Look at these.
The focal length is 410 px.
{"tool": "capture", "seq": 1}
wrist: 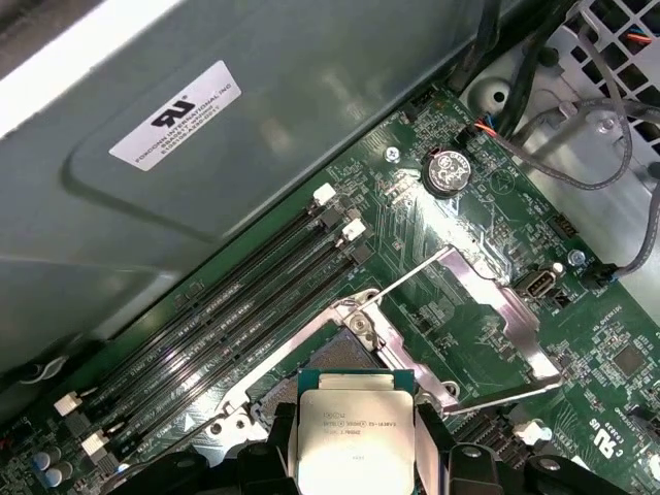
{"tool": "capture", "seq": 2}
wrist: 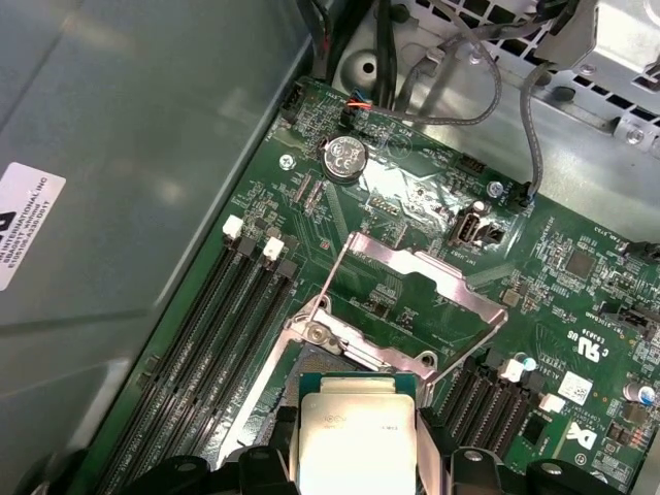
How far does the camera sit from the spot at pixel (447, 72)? about 21.7 centimeters
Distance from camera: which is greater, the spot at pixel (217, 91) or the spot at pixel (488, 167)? the spot at pixel (488, 167)
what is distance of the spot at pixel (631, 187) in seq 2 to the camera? about 21.0 centimeters
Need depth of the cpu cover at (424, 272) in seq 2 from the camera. about 14.0 centimeters
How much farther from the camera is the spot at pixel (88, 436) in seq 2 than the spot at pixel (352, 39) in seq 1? 7.2 centimeters
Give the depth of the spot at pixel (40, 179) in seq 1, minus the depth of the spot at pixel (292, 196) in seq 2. -12.2 centimeters
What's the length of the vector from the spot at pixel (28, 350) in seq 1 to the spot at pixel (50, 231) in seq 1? about 8.6 centimeters
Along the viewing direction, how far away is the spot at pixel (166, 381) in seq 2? about 18.7 centimeters
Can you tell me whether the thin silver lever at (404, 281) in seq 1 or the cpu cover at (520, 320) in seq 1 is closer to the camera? the cpu cover
